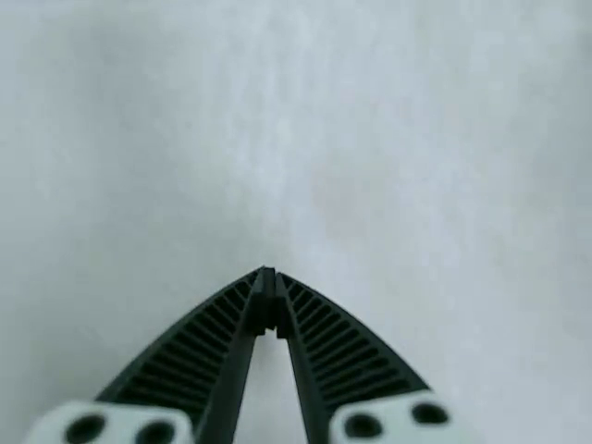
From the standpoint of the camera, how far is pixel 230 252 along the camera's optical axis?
0.492 ft

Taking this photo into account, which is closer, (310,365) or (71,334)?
(310,365)

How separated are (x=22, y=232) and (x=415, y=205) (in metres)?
0.152

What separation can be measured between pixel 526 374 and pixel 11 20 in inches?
9.28

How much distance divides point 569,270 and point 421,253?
0.044 m

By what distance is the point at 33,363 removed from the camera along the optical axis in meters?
0.163

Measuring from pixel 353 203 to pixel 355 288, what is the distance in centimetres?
2.9

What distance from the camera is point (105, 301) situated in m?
0.158

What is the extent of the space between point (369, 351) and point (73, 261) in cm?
12.4

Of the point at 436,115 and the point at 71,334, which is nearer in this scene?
the point at 436,115

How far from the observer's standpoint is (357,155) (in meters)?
0.144

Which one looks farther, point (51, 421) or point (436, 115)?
point (436, 115)

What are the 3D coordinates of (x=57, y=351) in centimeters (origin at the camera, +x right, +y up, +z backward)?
(-9.2, -5.0, -16.1)

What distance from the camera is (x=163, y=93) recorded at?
158 mm

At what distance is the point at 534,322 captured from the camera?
0.430 feet

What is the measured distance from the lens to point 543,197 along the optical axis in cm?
13.2

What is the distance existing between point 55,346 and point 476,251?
15.8 cm

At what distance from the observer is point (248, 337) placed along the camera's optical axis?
11.2 centimetres

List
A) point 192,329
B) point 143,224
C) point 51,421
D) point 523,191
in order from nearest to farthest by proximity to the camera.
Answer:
point 51,421
point 192,329
point 523,191
point 143,224

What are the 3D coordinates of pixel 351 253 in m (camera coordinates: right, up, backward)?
(0.019, -0.011, -0.142)

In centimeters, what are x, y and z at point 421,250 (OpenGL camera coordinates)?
(4.1, -1.0, -13.8)

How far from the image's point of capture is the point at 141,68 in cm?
16.1

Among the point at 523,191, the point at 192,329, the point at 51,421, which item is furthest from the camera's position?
the point at 523,191
